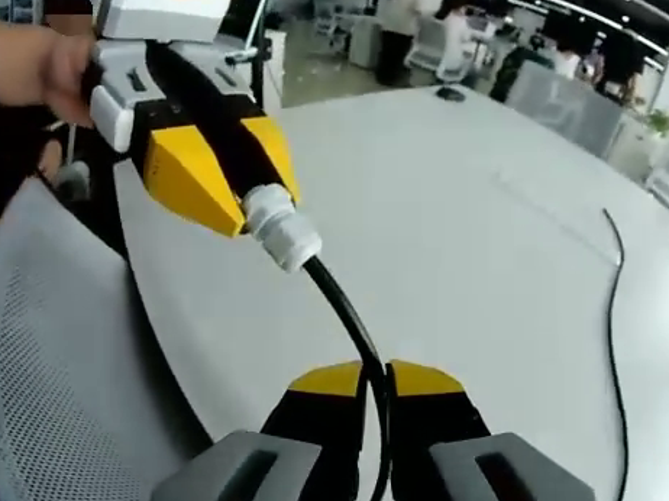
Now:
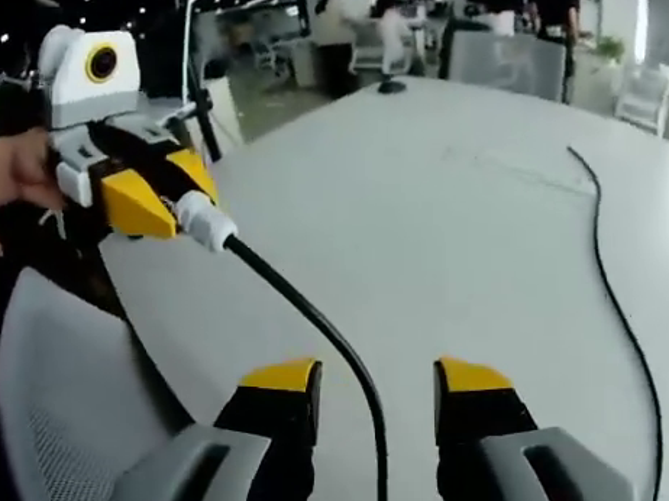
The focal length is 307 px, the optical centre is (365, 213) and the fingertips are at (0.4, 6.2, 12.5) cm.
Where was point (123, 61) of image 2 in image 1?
out of view
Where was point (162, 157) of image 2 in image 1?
[237, 119]
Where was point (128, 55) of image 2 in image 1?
out of view
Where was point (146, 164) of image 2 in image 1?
[215, 125]
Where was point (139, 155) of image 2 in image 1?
[207, 109]
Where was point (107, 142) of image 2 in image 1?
[167, 75]
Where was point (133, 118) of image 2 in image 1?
[206, 51]
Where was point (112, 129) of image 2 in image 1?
[176, 59]
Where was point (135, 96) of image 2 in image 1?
[216, 25]
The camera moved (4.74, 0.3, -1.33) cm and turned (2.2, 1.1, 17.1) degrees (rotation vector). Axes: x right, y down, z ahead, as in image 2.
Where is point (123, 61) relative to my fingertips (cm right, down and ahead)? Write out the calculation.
Same point in image 1: out of view, so can't triangulate
Estimated depth ~ 14.7 cm
Right of the camera ~ -17.2 cm
Down from the camera ~ -10.9 cm
Offset = (right, down, depth) - fingertips = (-17.2, -10.9, 14.7) - (0.4, 6.2, 12.5) = (-17.6, -17.1, 2.2) cm
Would closing now pinch that exact spot? no
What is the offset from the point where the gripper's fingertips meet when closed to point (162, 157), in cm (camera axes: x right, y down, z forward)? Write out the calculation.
Same point in image 1: (237, 119)
Lens distortion: too large to triangulate
Estimated depth ~ 14.8 cm
Right of the camera ~ -11.8 cm
Down from the camera ~ -3.3 cm
Offset = (right, down, depth) - fingertips = (-11.8, -3.3, 14.8) - (0.4, 6.2, 12.5) = (-12.2, -9.5, 2.3) cm
Would closing now pinch that exact spot? no
